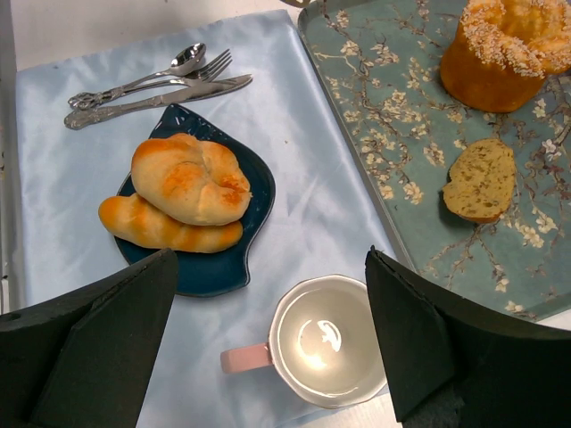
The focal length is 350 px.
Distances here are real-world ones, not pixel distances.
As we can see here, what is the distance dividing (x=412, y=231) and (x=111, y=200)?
0.968 feet

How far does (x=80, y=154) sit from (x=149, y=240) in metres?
0.17

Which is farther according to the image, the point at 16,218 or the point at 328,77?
the point at 328,77

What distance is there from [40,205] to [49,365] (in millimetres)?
374

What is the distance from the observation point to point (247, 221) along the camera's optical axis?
1.128 feet

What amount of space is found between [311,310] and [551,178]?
0.31m

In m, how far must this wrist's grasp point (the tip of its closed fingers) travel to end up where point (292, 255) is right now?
0.21

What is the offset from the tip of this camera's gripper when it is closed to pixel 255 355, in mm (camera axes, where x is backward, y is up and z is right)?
(-83, -74, -14)

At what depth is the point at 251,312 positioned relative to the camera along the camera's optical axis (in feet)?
1.09

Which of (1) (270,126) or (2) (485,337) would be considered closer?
(2) (485,337)

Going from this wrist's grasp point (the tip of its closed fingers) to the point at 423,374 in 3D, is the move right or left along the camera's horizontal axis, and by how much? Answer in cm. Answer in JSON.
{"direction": "right", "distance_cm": 4.2}

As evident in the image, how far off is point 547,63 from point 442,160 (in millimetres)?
131

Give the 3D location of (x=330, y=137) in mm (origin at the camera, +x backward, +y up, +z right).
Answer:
(-398, 93, 51)

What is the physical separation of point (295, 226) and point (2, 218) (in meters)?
0.32

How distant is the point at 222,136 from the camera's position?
0.37m

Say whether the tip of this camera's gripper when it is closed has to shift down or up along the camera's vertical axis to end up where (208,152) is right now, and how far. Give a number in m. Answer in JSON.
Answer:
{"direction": "up", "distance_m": 0.082}

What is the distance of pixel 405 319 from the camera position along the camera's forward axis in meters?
0.10

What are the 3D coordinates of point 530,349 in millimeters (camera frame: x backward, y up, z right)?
(-51, -19, 36)

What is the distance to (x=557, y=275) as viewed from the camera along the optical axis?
345 millimetres

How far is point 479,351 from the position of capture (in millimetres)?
64

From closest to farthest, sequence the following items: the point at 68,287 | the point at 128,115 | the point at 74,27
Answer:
the point at 68,287 < the point at 128,115 < the point at 74,27

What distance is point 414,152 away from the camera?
1.287ft

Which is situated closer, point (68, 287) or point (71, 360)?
point (71, 360)

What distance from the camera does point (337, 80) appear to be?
428 mm

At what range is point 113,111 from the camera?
1.361 ft

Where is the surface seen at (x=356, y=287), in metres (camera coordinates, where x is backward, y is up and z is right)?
(-0.240, -0.047, 0.048)

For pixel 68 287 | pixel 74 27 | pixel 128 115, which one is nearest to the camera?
pixel 68 287
